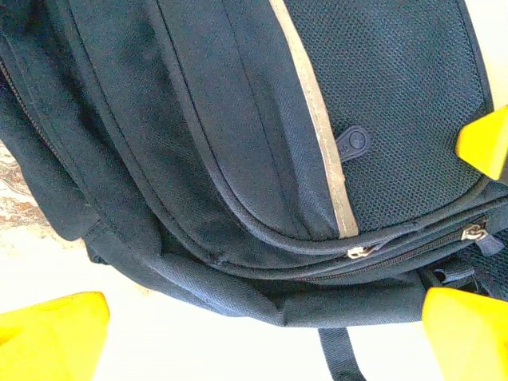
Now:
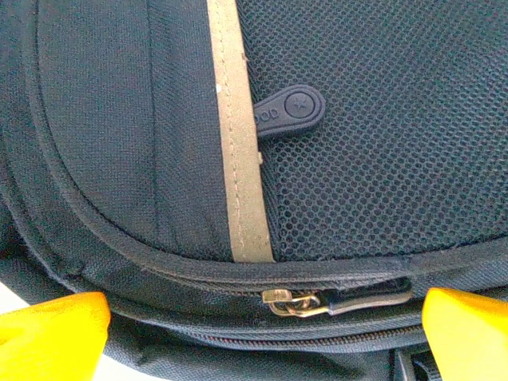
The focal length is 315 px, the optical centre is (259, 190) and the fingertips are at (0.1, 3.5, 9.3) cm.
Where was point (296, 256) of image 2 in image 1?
[367, 230]
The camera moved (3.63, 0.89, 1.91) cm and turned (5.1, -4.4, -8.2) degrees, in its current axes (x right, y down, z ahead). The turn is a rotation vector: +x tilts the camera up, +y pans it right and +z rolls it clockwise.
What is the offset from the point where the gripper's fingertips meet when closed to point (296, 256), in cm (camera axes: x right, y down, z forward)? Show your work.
Same point in image 1: (367, 230)
Lens distortion: small
With the camera's turn undone = (367, 230) rotated by (-5.1, 4.4, 8.2) degrees = (388, 278)
Disparity in x = 388 − 296 = 92 px
Pixels from centre = 388 − 259 = 129 px
Depth = (focal length × move right − pixels from centre × move ahead) / disparity = (315 × 3.63 − 129 × 1.91) / 92 = (1143.45 − 246.39) / 92 = 897.06 / 92 = 9.8 cm
Right of the camera = (x − centre x) × depth / focal length = (296 − 259) × 9.8 / 315 = 1.2 cm
Down from the camera = (y − centre y) × depth / focal length = (256 − 190) × 9.8 / 315 = 2.1 cm
From the fingertips = (right, down, depth) − fingertips = (1.2, 2.1, 9.8) − (0.1, 3.5, 9.3) = (1.1, -1.4, 0.5) cm
Between the fingers? maybe
